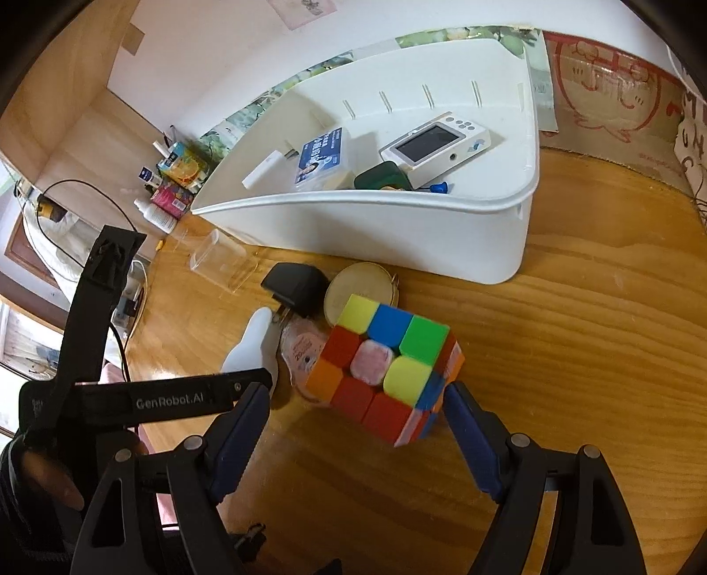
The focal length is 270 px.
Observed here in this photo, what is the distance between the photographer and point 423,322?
0.114m

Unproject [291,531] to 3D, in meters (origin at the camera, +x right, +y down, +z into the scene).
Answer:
(-0.050, 0.165, 0.153)

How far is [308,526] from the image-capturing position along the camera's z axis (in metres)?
0.150

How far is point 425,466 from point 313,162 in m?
0.279

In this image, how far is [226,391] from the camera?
0.139 metres

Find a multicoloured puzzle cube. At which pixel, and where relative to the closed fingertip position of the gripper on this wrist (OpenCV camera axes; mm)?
(389, 367), offset (12, -13, -16)

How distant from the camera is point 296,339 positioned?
0.192 meters

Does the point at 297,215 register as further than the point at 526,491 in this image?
Yes

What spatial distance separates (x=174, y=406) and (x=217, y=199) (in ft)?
0.804

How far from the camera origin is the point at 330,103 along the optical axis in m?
0.301

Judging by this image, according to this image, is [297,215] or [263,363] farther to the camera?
[263,363]

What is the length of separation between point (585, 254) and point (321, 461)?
0.748 feet

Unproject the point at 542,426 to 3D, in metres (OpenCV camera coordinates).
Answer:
(0.101, 0.062, 0.115)

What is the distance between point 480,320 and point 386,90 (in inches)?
11.64

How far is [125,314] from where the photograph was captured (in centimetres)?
47.5

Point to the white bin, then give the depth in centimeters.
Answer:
[398,230], 13.6 centimeters

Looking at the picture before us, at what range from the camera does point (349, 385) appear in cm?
11.9

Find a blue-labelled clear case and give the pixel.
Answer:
(323, 159)

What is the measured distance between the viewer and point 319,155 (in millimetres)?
247

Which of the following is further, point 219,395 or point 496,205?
point 219,395
